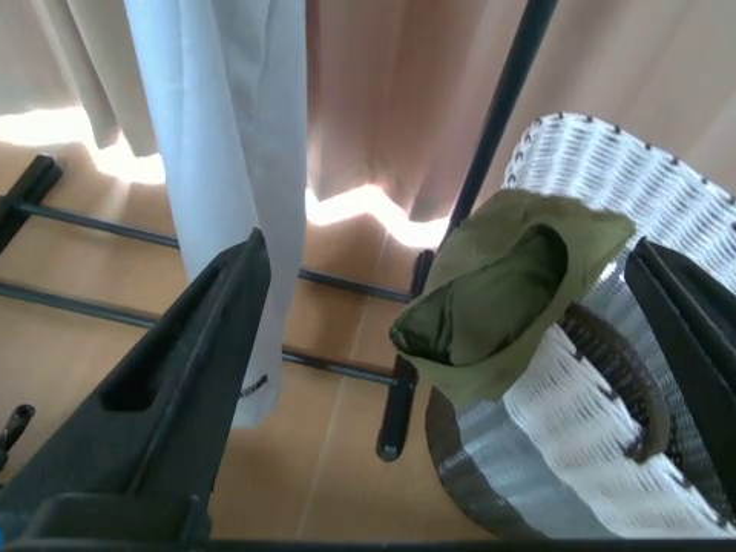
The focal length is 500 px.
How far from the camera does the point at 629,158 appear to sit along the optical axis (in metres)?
0.549

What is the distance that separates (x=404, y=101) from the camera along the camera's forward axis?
806 millimetres

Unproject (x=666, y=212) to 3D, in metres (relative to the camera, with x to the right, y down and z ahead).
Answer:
(0.351, -0.075, 0.552)

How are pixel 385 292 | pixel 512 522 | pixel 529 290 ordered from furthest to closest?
pixel 385 292, pixel 512 522, pixel 529 290

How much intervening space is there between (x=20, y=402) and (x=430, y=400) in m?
0.571

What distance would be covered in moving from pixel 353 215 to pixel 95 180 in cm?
45.2

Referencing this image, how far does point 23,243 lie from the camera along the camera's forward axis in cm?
84.3

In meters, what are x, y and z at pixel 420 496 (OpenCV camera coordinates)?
(0.079, 0.318, 0.713)

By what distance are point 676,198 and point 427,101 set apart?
398mm

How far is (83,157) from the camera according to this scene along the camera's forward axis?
93.1cm

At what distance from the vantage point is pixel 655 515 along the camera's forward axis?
34.4 cm

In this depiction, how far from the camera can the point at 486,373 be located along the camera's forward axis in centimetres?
39.2

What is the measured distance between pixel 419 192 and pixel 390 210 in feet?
0.301

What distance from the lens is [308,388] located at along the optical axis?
0.778 meters

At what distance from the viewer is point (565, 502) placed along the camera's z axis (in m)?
0.498

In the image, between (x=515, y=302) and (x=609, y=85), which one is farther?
(x=609, y=85)

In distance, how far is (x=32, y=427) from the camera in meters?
0.715

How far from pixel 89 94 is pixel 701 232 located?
0.952 meters

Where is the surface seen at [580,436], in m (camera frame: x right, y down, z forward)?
(0.165, 0.124, 0.369)

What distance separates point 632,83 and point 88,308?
0.864 m

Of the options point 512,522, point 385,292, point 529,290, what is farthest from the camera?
point 385,292

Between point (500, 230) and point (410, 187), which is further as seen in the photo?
point (410, 187)

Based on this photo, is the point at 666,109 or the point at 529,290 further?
the point at 666,109
